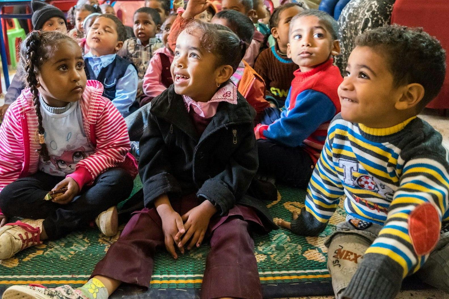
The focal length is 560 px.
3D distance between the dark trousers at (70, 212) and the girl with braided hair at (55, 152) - 0.6 feet
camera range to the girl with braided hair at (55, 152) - 5.4 feet
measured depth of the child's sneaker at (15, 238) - 4.8 feet
